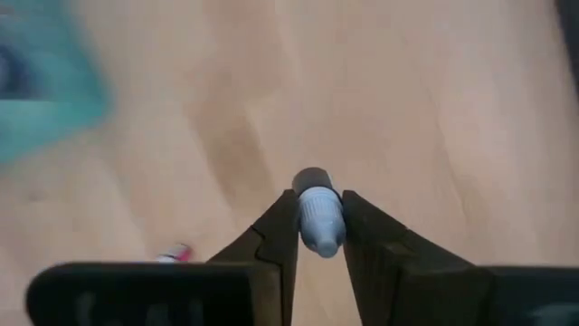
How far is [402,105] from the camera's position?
0.226 meters

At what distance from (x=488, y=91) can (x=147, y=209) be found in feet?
0.967

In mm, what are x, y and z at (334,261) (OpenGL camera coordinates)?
(40, -84, -252)

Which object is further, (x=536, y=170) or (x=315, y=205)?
(x=536, y=170)

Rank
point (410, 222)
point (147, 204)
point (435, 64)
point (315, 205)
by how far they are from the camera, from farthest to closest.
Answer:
1. point (147, 204)
2. point (410, 222)
3. point (435, 64)
4. point (315, 205)

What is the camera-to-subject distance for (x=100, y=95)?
253 mm

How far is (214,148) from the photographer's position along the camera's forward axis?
0.248m

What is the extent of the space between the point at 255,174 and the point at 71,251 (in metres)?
0.199

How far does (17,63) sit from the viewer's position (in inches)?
9.97

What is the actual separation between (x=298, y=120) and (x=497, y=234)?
7.20 inches

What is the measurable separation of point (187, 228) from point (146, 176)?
5.9 centimetres

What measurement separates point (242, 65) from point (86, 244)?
223 mm

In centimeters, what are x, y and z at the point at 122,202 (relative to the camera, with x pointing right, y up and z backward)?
(-14.9, -3.5, -26.6)

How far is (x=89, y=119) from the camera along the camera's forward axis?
25.7cm

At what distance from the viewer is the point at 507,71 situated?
0.215 m

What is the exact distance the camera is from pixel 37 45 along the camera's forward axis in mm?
252

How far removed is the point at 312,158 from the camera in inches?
9.46

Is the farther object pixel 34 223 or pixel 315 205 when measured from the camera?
pixel 34 223

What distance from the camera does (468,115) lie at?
0.222 meters

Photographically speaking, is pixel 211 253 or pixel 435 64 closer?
pixel 435 64

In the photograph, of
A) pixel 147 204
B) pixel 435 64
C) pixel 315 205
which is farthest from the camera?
pixel 147 204

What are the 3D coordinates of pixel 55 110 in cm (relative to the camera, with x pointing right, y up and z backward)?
(-20.6, 4.7, -26.0)

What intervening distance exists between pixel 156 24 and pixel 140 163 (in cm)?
11.6
